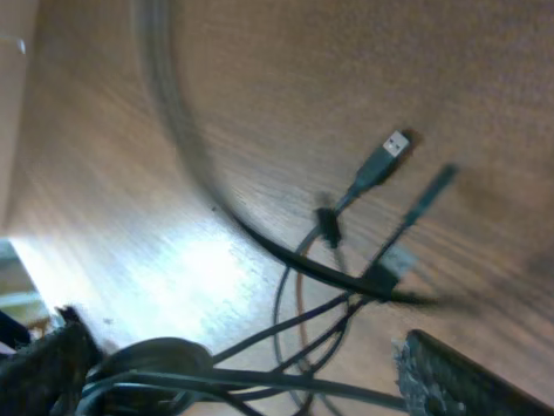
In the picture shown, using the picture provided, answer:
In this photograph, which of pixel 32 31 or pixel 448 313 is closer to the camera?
pixel 448 313

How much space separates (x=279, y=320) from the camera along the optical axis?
0.31m

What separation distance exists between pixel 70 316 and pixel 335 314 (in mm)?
454

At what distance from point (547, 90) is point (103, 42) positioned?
0.50 m

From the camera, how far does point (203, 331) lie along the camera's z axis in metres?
0.36

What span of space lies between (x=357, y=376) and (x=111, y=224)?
0.35m

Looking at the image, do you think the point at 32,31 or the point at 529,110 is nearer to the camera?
the point at 529,110

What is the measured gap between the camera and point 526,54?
0.675 ft

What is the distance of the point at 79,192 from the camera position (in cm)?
53.6

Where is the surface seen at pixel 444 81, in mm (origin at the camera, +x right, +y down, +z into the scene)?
(98, -74, 230)

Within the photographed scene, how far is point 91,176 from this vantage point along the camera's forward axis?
1.671 ft

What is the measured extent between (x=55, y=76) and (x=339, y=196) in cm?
55.4

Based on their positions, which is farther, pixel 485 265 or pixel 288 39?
pixel 288 39

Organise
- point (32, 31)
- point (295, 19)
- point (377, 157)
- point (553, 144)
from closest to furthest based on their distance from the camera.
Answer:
point (553, 144)
point (377, 157)
point (295, 19)
point (32, 31)

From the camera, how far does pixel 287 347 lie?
0.30 meters

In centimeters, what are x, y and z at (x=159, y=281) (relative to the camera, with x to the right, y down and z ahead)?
(-12.9, 8.1, 40.8)

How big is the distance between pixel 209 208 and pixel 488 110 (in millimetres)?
236

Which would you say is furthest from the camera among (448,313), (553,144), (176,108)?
(176,108)

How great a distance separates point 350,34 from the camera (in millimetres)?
267

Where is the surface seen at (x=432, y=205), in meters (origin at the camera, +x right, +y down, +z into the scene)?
(0.092, -0.001, 0.234)

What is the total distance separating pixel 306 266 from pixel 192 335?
15.8 cm

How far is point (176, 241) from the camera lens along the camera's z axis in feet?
1.28

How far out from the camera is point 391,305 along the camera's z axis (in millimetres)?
249
